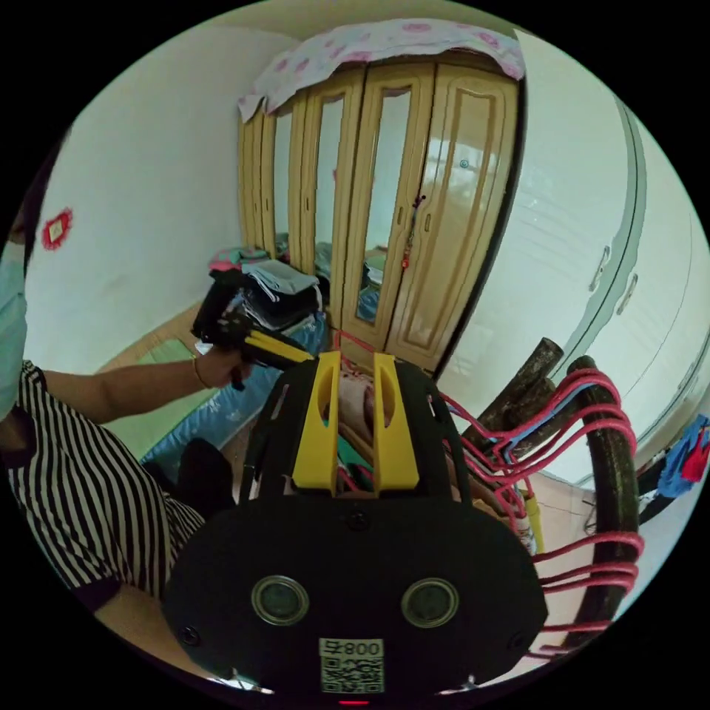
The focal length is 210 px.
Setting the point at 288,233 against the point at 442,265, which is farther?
the point at 288,233

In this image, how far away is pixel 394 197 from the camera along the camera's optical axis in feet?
3.634

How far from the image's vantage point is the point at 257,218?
1.564 metres

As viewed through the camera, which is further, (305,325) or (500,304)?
(305,325)

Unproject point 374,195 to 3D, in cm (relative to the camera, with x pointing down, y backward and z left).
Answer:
(-113.8, -115.4, -11.2)

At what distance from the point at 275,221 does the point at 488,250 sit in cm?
178.7

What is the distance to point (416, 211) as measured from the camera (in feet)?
3.428

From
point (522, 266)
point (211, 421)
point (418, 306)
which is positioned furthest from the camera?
point (418, 306)

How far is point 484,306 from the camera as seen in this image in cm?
108.6

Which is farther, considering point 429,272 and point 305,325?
point 305,325

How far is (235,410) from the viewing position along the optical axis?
1257 millimetres

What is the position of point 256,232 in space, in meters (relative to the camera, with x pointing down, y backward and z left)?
(-1.276, -1.674, 1.001)

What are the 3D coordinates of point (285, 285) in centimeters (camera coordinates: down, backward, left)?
(-54.5, -135.6, 51.4)

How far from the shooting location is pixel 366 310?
1.687m

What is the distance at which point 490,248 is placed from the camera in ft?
3.236

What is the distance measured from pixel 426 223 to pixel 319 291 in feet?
3.234

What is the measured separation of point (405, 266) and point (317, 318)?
841mm

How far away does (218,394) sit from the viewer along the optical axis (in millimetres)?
1100

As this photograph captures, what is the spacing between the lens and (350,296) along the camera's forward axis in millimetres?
1656

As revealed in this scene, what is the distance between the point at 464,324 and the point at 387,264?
669mm

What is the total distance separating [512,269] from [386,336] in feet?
3.404

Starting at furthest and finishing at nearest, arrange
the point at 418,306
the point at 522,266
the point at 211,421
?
the point at 418,306, the point at 211,421, the point at 522,266

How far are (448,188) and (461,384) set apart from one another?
132.1 centimetres
